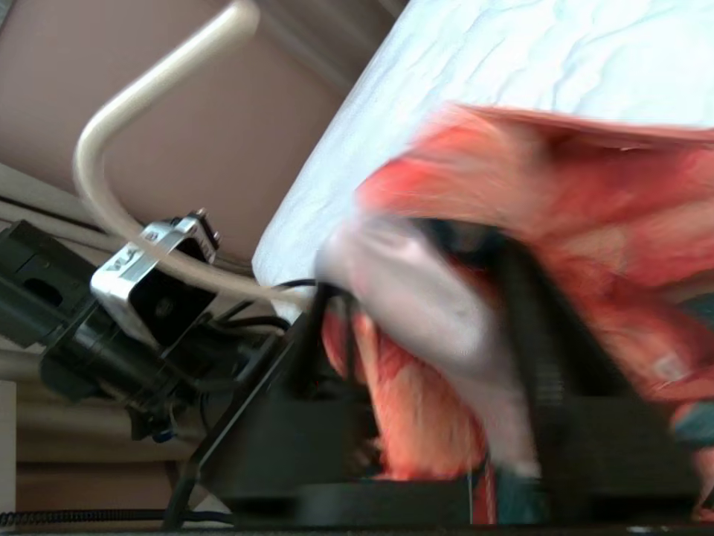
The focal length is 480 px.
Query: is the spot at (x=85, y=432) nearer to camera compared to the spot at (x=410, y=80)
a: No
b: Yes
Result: a
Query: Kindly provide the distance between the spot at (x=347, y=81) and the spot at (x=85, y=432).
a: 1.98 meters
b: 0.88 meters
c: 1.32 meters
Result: c
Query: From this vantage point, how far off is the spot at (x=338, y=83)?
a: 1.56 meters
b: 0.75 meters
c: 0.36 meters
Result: a
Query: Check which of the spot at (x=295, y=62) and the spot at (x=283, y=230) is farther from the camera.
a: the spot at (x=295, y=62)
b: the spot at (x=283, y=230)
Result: a
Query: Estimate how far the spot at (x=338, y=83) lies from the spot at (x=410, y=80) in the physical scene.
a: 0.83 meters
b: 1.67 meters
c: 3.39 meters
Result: a
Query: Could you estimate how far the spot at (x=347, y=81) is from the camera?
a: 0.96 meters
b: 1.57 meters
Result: b
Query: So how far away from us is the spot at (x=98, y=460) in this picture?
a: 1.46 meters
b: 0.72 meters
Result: a
